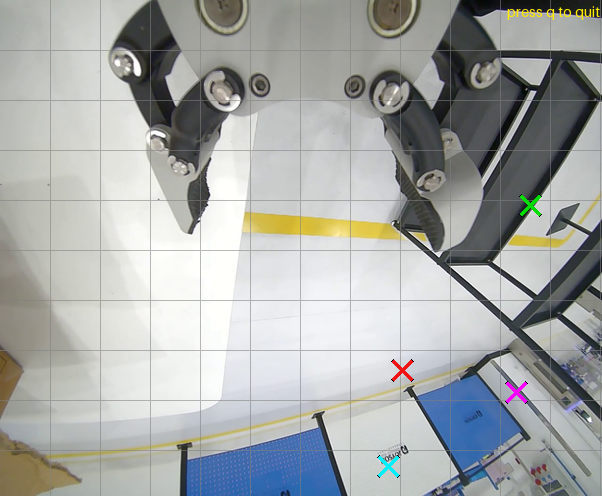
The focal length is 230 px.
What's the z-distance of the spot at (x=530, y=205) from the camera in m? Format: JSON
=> {"value_m": 0.87}
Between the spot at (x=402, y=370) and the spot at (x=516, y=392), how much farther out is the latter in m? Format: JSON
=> {"value_m": 0.53}
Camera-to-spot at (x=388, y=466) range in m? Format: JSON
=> {"value_m": 2.28}
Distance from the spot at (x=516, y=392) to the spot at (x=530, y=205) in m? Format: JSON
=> {"value_m": 3.87}
